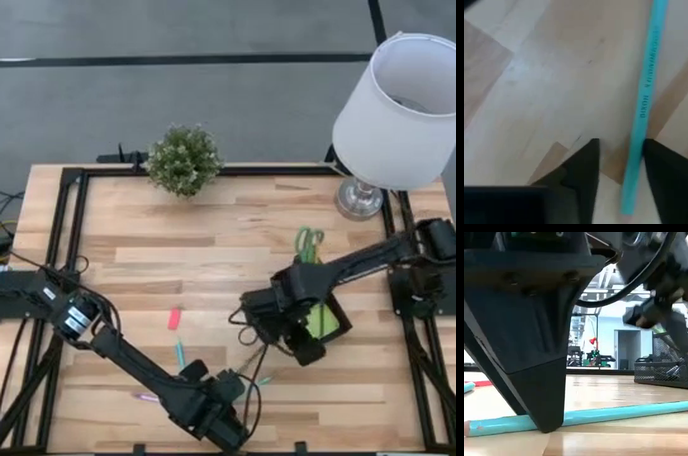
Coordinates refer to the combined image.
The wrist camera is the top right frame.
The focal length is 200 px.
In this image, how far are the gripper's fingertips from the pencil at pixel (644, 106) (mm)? about 28mm
